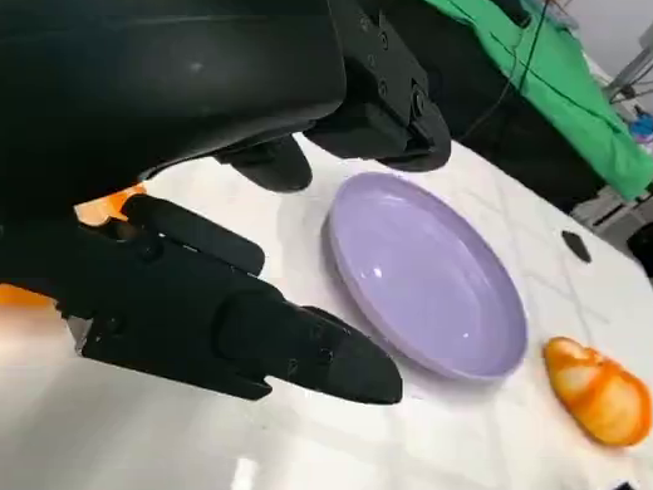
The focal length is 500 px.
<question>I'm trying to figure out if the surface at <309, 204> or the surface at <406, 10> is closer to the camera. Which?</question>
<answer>the surface at <309, 204></answer>
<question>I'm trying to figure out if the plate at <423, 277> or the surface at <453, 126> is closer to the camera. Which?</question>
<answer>the plate at <423, 277></answer>
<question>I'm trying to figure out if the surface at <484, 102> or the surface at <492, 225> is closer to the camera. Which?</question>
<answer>the surface at <492, 225></answer>
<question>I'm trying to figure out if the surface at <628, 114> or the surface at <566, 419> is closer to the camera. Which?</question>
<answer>the surface at <566, 419></answer>
